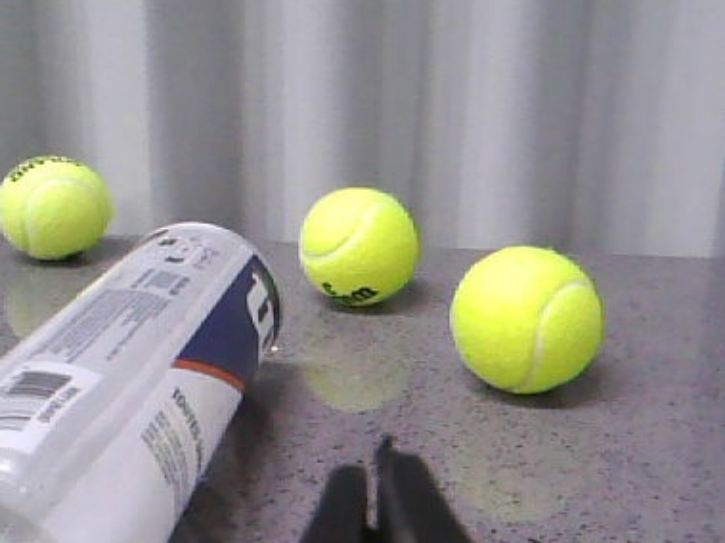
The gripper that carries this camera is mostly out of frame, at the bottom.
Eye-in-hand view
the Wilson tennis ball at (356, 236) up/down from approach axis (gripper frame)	0.09 m down
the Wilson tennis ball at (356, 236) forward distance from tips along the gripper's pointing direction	0.39 m
